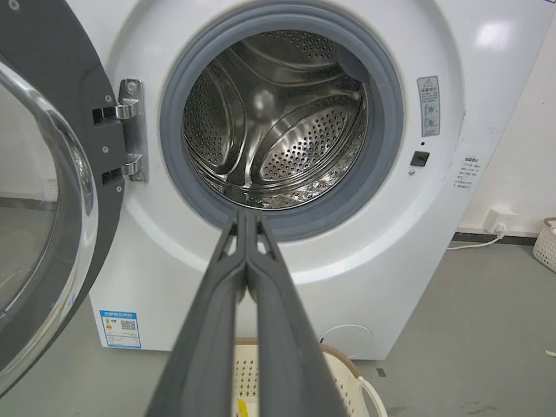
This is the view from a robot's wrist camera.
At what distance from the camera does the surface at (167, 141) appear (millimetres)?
approximately 380 mm

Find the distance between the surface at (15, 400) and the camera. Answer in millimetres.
approximately 462 mm

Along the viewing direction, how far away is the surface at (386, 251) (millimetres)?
approximately 488 mm

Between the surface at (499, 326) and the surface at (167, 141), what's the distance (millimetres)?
approximately 992 mm

